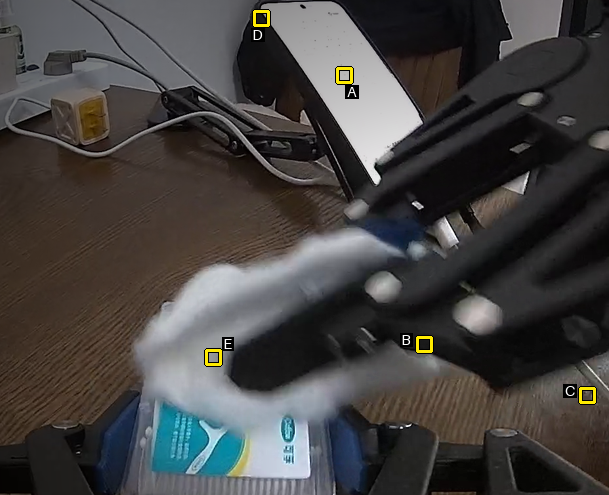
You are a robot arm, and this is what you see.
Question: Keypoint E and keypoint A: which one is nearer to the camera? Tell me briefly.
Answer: Closer: keypoint E

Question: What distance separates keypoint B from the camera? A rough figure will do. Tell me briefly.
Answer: About 105 millimeters.

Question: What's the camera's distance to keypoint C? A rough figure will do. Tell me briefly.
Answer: About 199 millimeters from the camera.

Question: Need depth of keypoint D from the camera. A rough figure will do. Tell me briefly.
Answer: 270 millimeters or so.

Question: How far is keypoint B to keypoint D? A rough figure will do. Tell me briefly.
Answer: Just about 233 millimeters.

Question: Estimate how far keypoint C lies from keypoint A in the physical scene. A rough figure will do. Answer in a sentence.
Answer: They're about 219 millimeters apart.

